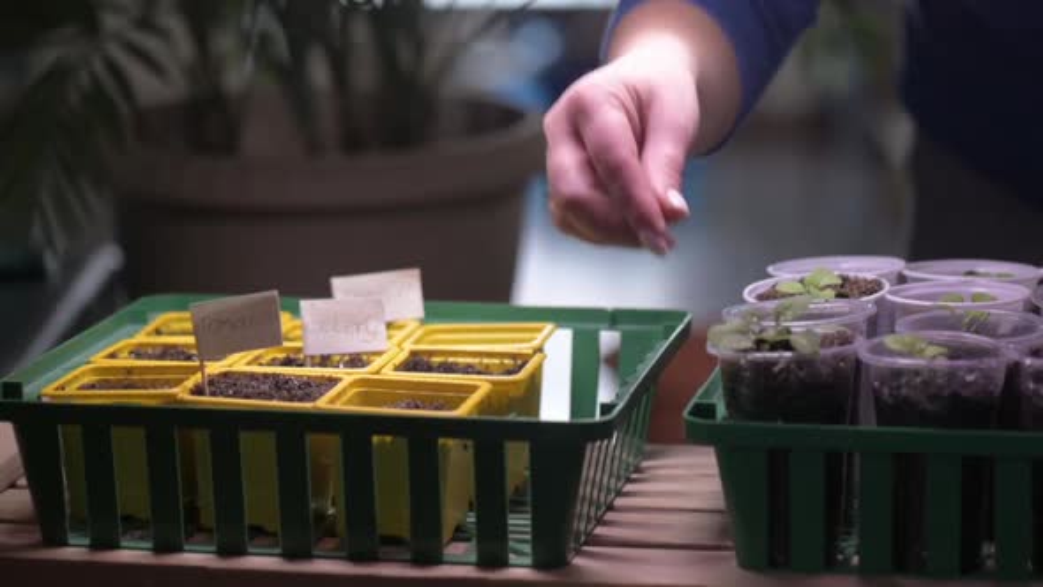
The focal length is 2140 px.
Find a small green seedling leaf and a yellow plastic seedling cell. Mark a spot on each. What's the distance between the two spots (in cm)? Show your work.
Small green seedling leaf: pixel (914, 347), depth ≈ 91.7 cm
Yellow plastic seedling cell: pixel (258, 446), depth ≈ 96.6 cm
Difference across the image ≈ 29.1 cm
Depth difference = 96.6 − 91.7 = 4.9 cm
Straight-line distance = √(difference across the image² + depth difference²) = √(29.1² + 4.9²) = 29.5 cm
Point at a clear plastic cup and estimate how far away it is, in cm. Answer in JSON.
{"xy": [798, 404], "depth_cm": 91.4}
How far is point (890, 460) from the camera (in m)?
0.897
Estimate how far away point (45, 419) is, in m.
0.955
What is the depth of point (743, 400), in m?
0.917
